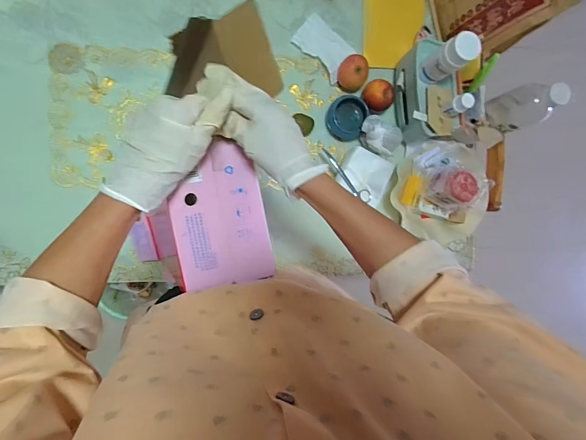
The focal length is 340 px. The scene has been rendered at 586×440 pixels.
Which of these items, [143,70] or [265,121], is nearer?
[265,121]

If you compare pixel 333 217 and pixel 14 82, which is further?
pixel 14 82

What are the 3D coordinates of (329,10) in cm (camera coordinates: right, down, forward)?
(8.2, -48.9, 80.8)

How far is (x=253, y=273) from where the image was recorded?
16.42 inches

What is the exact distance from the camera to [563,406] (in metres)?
0.223

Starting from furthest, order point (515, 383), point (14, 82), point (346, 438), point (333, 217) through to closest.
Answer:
point (14, 82) → point (333, 217) → point (515, 383) → point (346, 438)

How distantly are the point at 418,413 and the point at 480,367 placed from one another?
7.6 cm

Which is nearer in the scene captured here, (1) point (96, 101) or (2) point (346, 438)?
(2) point (346, 438)

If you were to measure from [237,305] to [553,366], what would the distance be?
24.6cm

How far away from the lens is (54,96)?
2.283 ft

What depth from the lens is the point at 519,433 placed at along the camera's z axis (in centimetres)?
19.2

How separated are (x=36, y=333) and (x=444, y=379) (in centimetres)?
28.9

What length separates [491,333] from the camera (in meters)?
0.296

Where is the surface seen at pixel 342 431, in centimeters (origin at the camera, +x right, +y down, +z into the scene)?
(2.7, 11.6, 19.1)

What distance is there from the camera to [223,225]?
40.1 cm

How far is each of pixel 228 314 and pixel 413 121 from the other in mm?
619

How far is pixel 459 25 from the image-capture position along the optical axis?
0.767m

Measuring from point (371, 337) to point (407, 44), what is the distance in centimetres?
79.5

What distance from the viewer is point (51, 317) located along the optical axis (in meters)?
0.254

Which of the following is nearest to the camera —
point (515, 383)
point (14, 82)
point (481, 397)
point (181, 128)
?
point (481, 397)

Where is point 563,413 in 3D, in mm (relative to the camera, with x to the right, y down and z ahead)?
(161, 115, 217)

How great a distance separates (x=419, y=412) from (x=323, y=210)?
209 mm

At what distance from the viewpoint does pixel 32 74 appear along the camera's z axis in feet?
2.291
